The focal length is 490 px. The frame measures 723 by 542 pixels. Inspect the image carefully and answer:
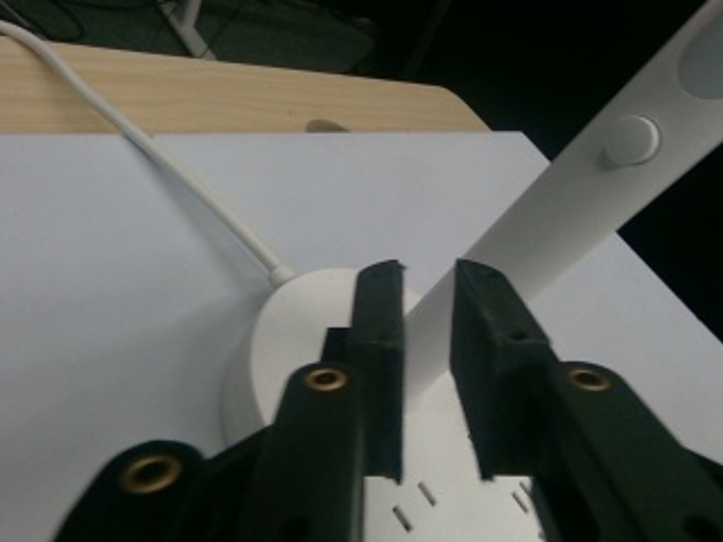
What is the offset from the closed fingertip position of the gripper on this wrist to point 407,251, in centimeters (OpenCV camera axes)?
(1.2, -1.9, 16.7)

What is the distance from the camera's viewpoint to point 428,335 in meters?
0.141

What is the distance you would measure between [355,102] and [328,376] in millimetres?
372

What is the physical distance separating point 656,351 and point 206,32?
1.684 meters

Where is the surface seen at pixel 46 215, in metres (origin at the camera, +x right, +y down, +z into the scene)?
(-0.115, -0.020, 0.183)

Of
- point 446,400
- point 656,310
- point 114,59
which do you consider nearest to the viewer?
point 446,400

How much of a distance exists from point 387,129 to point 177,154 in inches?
8.36

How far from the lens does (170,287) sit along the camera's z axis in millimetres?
189

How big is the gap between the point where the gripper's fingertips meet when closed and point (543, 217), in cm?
3.5

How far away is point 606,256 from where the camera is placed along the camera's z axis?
1.362 feet

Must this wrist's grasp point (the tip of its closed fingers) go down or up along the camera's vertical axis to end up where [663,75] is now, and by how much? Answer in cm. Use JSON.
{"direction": "up", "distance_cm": 4.5}

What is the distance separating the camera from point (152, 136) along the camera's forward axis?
23.7 cm

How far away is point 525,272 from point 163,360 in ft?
0.404

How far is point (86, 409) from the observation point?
15.0 centimetres

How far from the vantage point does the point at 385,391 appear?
0.251 feet

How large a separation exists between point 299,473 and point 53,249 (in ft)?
0.531

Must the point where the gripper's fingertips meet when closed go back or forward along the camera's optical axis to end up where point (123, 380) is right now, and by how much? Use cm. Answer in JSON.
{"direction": "forward", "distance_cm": 4.7}

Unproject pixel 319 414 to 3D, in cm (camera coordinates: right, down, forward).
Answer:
(-0.5, 1.8, 6.3)

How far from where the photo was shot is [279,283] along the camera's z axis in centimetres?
19.4

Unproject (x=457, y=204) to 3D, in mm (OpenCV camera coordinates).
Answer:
(68, -47, 343)

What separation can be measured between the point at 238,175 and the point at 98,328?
4.37 inches

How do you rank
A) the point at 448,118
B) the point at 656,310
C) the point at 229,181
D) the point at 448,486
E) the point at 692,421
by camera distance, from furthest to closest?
the point at 448,118
the point at 656,310
the point at 692,421
the point at 229,181
the point at 448,486

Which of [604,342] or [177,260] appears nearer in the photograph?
[177,260]

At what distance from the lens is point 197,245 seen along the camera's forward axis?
0.684 ft

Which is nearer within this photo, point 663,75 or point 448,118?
point 663,75

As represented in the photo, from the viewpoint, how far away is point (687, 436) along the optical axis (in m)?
0.303
